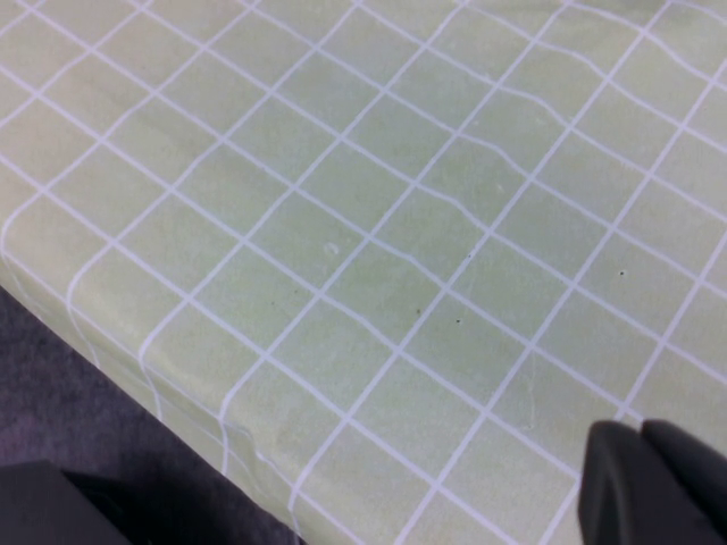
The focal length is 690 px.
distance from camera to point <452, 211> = 14 inches
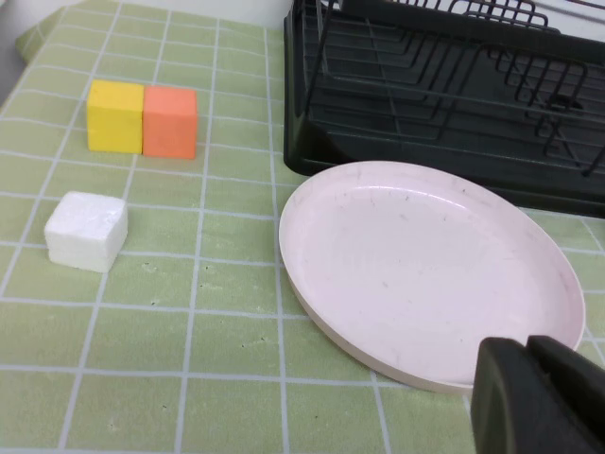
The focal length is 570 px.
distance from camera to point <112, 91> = 16 inches
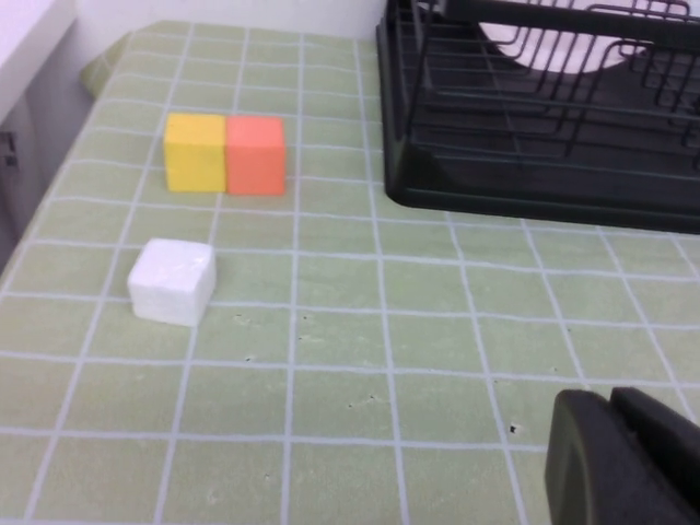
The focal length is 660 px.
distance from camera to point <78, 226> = 15 inches
